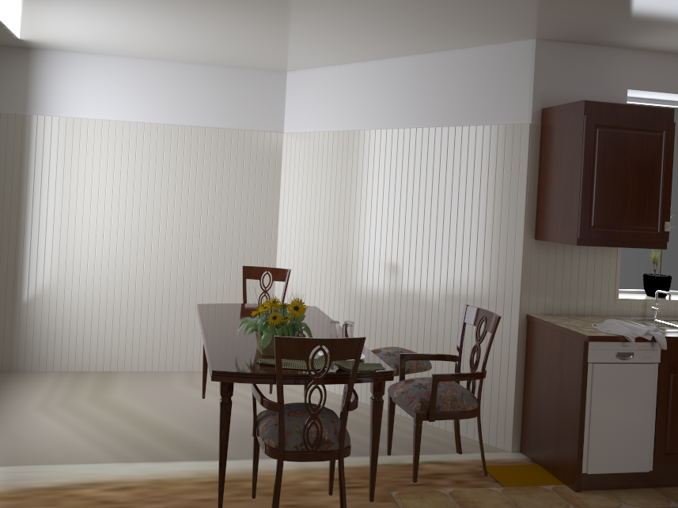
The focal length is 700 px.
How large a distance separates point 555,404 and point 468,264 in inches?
38.8

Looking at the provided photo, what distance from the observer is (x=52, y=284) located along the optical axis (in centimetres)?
533

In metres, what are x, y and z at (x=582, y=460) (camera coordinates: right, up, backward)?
(1.25, -1.06, -3.71)

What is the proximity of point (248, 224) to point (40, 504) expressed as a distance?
2843 millimetres

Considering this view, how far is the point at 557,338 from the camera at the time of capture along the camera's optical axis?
3894 millimetres

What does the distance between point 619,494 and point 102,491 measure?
8.48ft

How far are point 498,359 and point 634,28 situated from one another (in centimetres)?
205

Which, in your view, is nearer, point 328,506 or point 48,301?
point 328,506

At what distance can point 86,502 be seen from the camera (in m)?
3.26

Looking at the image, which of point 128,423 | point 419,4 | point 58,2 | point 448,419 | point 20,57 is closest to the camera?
point 448,419

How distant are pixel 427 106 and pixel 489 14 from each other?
1095 millimetres

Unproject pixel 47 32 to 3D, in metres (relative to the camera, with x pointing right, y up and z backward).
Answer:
(-1.96, 1.48, -4.55)

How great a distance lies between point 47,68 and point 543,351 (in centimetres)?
406

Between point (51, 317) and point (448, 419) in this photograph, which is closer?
point (448, 419)

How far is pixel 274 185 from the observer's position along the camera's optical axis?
5.66 metres

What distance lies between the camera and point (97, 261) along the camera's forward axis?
5.39 m

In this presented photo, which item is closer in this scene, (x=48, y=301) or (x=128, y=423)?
(x=128, y=423)

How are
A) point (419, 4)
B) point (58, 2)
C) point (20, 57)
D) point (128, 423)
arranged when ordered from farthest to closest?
point (20, 57), point (128, 423), point (58, 2), point (419, 4)

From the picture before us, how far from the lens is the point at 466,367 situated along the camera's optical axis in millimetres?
4469

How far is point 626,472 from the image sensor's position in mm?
3762

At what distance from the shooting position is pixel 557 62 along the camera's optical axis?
13.5 ft

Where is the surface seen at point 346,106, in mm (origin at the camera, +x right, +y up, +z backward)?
(54, 1103, -5149)

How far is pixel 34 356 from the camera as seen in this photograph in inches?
211
